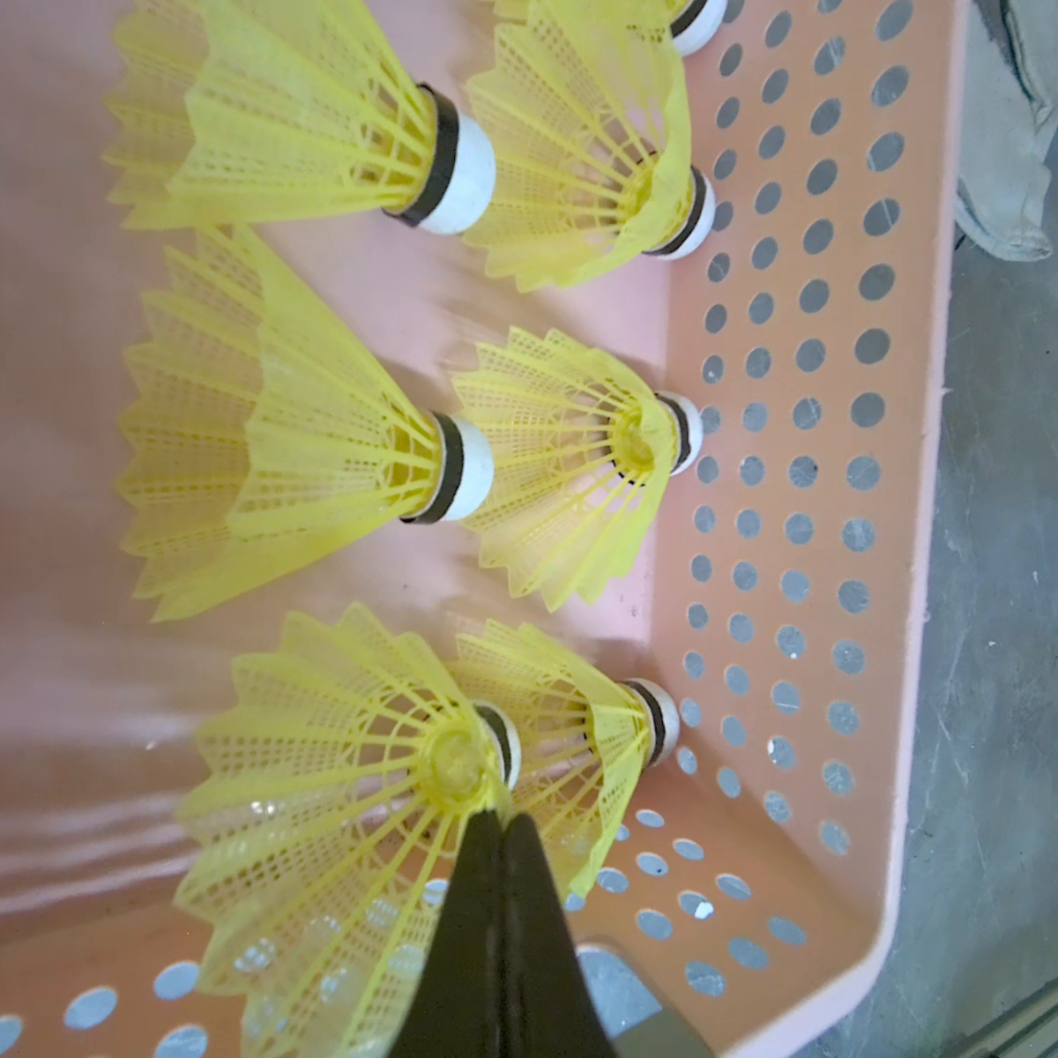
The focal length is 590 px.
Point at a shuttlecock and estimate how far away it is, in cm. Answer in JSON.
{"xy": [276, 115], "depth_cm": 9.9}
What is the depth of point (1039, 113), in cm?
32.3
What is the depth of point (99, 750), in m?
0.130
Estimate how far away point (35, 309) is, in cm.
11.8
